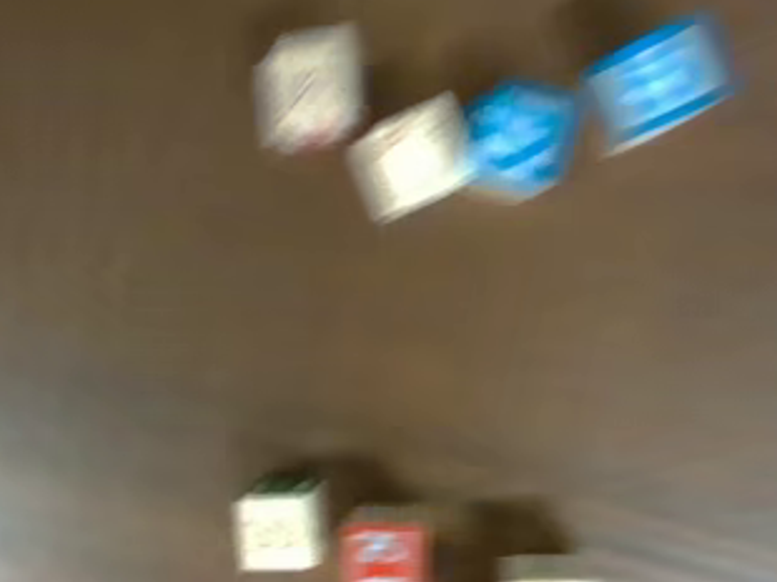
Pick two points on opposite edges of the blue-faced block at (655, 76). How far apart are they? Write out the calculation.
Actual size ~ 3.2 cm
Endpoints: (637, 40), (678, 123)
Size in pixels = sqrt((678 - 637)**2 + (123 - 40)**2) = 93 px
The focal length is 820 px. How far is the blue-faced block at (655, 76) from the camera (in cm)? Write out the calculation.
Depth = focal length * actual size / size in pixels = 820 * 3.2 / 93 = 28.2 cm
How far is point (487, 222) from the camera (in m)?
0.33
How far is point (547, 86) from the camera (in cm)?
31.9
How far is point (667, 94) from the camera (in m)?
0.28
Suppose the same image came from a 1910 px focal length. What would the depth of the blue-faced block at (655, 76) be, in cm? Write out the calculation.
Depth = focal length * actual size / size in pixels = 1910 * 3.2 / 93 = 65.7 cm
